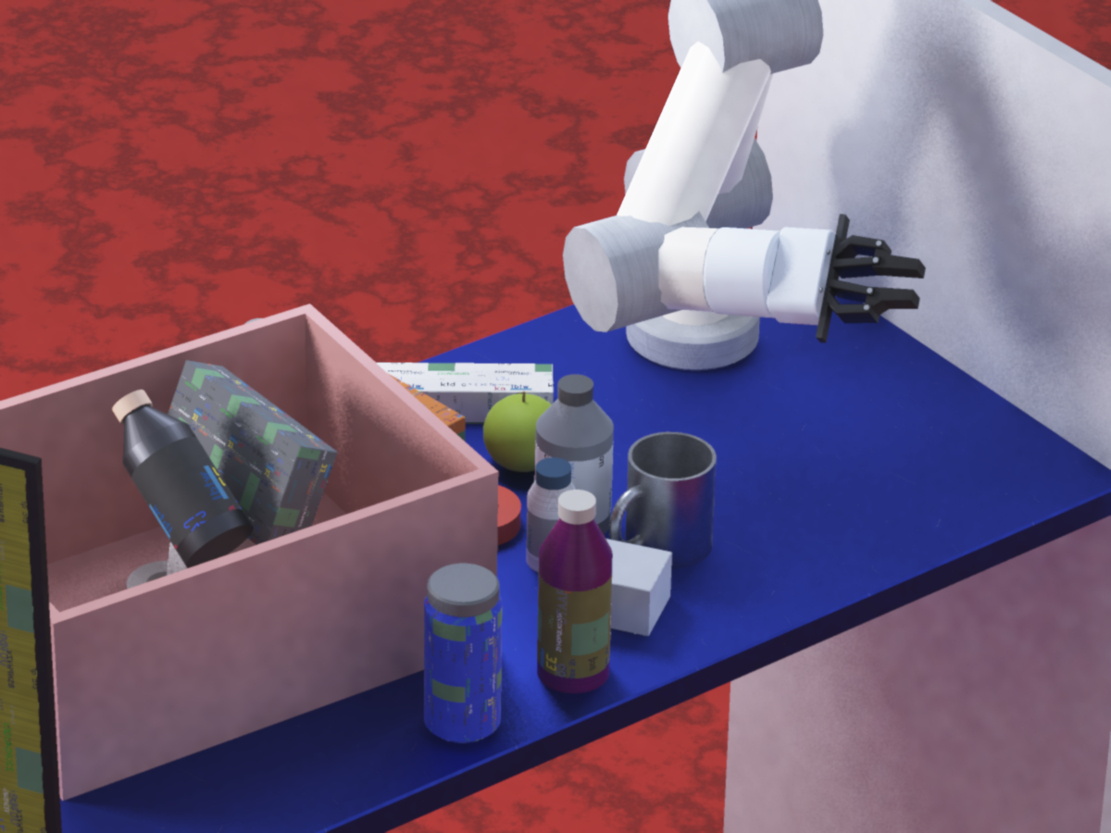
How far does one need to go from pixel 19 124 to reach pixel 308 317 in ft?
7.202

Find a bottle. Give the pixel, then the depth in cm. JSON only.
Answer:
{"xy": [180, 482], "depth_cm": 352.3}

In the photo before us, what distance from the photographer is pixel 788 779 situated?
4.475m

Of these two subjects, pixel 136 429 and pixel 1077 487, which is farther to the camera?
pixel 1077 487

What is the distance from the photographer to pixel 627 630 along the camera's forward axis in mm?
3661

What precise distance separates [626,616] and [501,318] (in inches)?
72.72

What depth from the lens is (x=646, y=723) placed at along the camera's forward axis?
15.699 feet

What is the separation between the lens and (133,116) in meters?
5.886

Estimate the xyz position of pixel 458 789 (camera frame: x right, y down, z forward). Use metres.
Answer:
(-0.077, 0.296, 3.509)

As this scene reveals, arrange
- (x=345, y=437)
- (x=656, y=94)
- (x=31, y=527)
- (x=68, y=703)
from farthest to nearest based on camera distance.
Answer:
1. (x=656, y=94)
2. (x=345, y=437)
3. (x=68, y=703)
4. (x=31, y=527)

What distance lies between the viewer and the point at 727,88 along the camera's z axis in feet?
12.343

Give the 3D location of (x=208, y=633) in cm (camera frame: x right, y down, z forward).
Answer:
(-27.1, 17.0, 346.2)

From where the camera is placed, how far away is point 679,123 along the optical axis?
3758mm

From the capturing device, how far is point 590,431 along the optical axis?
3719 mm

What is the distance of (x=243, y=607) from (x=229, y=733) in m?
0.118

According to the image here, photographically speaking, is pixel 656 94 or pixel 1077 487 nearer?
pixel 1077 487

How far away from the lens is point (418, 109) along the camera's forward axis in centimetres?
591.4

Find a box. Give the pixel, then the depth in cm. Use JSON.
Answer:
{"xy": [255, 450], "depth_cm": 357.4}

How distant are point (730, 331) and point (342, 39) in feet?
7.144
